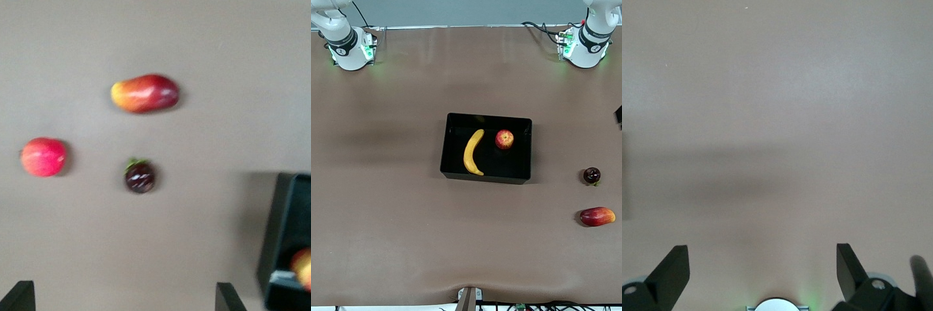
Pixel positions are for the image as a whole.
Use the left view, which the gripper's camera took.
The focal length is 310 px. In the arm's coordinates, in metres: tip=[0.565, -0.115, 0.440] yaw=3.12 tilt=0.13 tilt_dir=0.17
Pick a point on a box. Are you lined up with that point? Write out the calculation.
Box: pixel (282, 225)
Spot straight below the gripper: (168, 188)
Error right in the picture ~ 0.185 m
Error up in the picture ~ -0.047 m
Picture right, in the arm's axes = (cos(yaw), sin(yaw)) = (cos(3.12), sin(3.12)) = (-1.000, 0.022)
Picture up, in the arm's axes = (-sin(yaw), cos(yaw)) = (-0.022, -1.000)
Move = error right * picture right + error up * picture up = 0.185 * (-1.000, 0.022) + (-0.047) * (-0.022, -1.000) = (-0.184, 0.051) m
Goal = tip + move = (0.565, -0.115) + (-0.184, 0.051) = (0.381, -0.064) m
Length of the move = sqrt((-0.184)**2 + 0.051**2) = 0.191 m
Lined up (within 0.02 m)? 0.191 >= 0.02, so no
